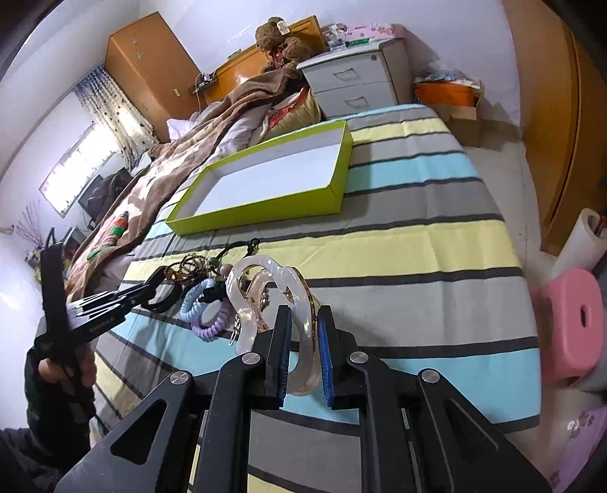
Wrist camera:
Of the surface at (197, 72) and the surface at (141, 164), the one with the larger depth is the surface at (141, 164).
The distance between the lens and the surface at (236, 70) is 5 feet.
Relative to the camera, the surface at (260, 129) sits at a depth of 3 feet.
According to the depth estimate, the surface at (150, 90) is 5 feet from the camera.
